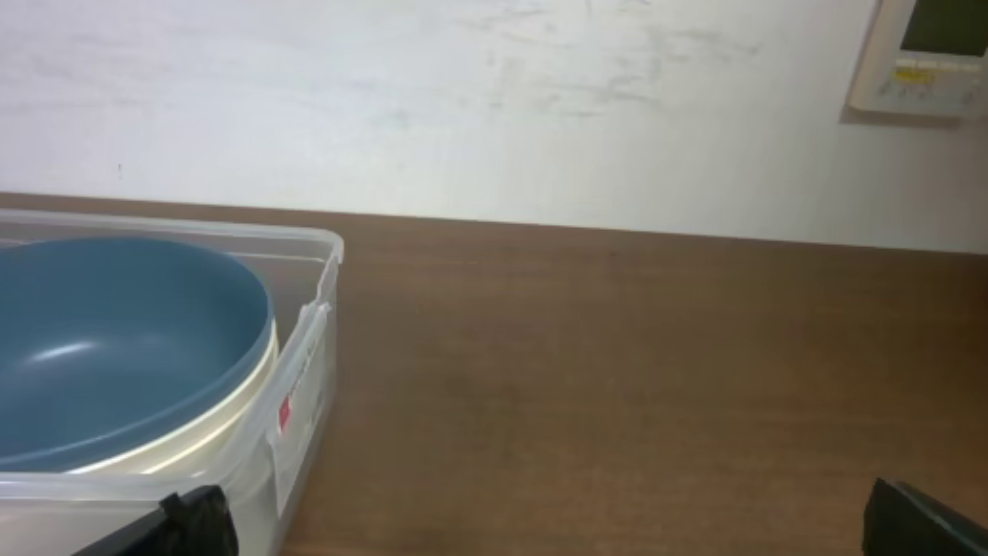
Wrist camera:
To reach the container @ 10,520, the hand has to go left.
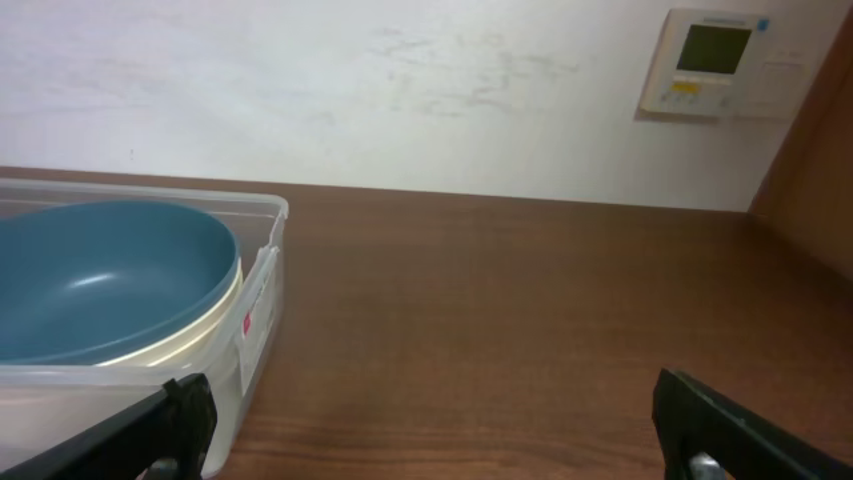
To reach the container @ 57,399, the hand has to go left.
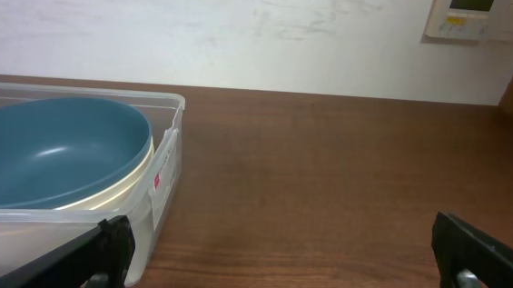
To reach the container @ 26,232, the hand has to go left.
